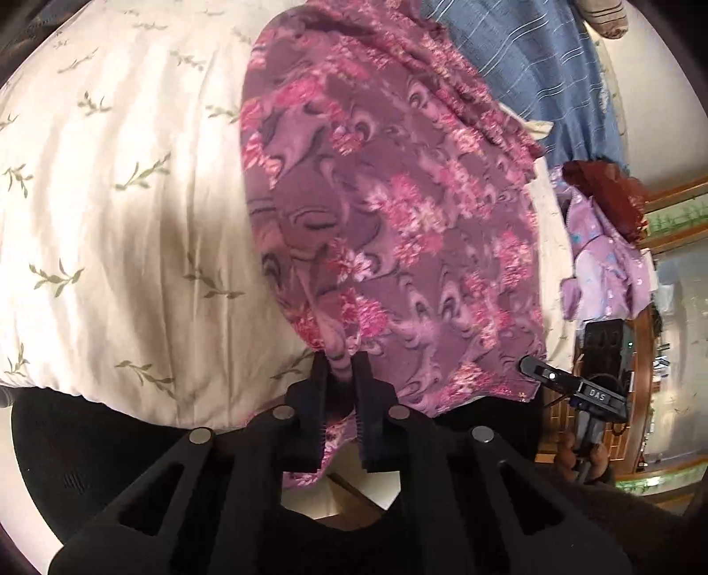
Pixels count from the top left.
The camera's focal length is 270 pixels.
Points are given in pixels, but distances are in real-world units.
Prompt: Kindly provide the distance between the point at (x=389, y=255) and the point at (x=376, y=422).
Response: Between the point at (x=389, y=255) and the point at (x=376, y=422), the distance is 87 millimetres.

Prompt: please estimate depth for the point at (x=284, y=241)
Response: The distance from the camera to the point at (x=284, y=241) is 115 millimetres.

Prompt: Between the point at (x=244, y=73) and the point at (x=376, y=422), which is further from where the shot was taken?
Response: Given the point at (x=376, y=422) and the point at (x=244, y=73), the farther one from the lens is the point at (x=244, y=73).

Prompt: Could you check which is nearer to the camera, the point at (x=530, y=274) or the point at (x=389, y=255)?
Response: Between the point at (x=389, y=255) and the point at (x=530, y=274), the nearer to the camera turns out to be the point at (x=389, y=255).

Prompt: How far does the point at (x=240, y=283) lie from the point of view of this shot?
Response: The camera's distance to the point at (x=240, y=283) comes out to 112 millimetres.

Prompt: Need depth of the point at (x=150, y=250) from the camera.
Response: The point at (x=150, y=250) is at a depth of 85 millimetres.

